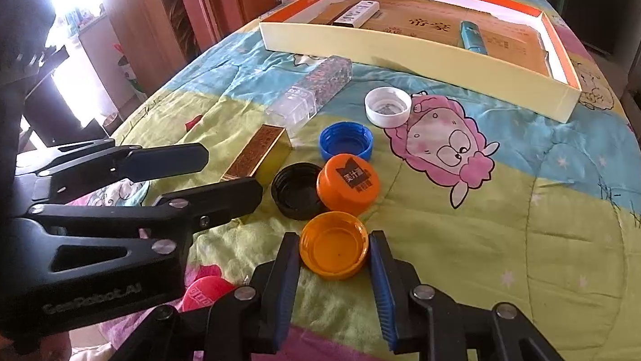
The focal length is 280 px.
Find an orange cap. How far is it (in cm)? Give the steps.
Pixel: (347, 186)
Opposite edges: (323, 168), (373, 202)
Span in the image = sqrt((373 - 323)^2 + (202 - 168)^2) = 60 px
True span: about 2.8 cm
Depth = focal length * true span / span in the image = 280 * 2.8 / 60 = 13.1 cm
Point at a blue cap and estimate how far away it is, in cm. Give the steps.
Pixel: (344, 136)
Opposite edges: (318, 141), (372, 141)
Span in the image = 372 - 318 = 54 px
True span: about 3.1 cm
Depth = focal length * true span / span in the image = 280 * 3.1 / 54 = 16.1 cm
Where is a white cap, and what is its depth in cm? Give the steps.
Pixel: (387, 104)
Opposite edges: (365, 107), (410, 107)
Span in the image = 410 - 365 = 45 px
True span: about 3.0 cm
Depth = focal length * true span / span in the image = 280 * 3.0 / 45 = 18.7 cm
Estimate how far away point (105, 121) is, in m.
1.095
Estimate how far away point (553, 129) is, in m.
0.162
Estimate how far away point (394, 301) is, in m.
0.074
